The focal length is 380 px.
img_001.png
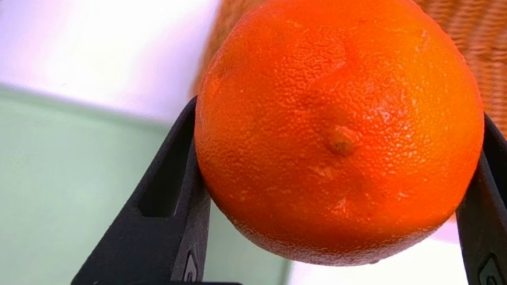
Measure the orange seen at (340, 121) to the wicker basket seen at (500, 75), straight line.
0.326m
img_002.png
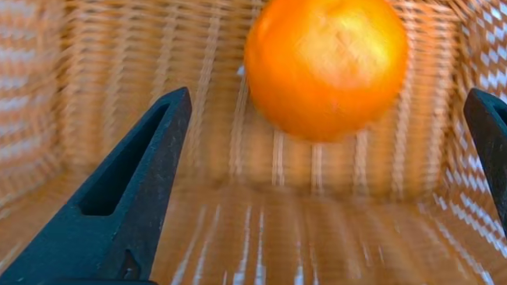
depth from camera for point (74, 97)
0.237m
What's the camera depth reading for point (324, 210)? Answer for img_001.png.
0.071m
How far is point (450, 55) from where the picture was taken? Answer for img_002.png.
0.224m
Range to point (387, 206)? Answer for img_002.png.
0.222m
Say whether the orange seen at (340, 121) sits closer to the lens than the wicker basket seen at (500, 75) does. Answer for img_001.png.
Yes
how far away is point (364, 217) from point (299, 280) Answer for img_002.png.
0.066m
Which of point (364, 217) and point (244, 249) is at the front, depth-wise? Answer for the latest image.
Point (244, 249)
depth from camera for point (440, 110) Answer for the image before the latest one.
0.070m
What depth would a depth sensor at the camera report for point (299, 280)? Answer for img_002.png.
0.163m
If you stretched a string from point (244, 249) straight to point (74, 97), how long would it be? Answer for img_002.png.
0.140m
